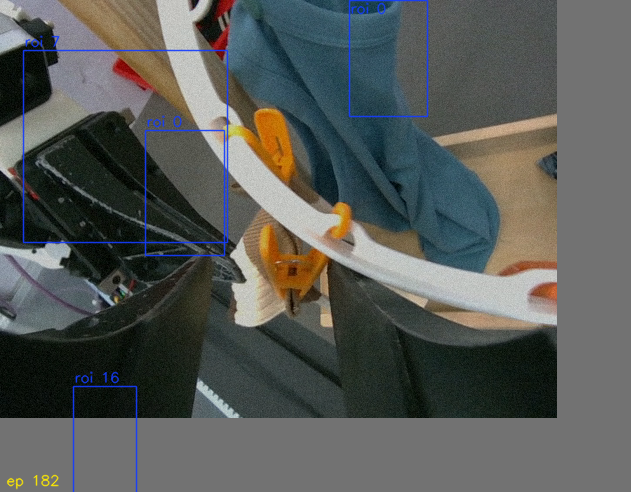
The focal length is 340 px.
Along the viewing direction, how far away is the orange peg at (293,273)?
Approximately 154 mm

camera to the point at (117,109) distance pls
Approximately 860 mm

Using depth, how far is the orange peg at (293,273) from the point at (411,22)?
Approximately 599 mm

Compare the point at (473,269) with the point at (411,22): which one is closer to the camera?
The point at (473,269)

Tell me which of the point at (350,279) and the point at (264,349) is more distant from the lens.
The point at (264,349)

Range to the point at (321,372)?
Approximately 462 mm

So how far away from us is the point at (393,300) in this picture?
Approximately 93 mm

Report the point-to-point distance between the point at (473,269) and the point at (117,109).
Approximately 854 mm

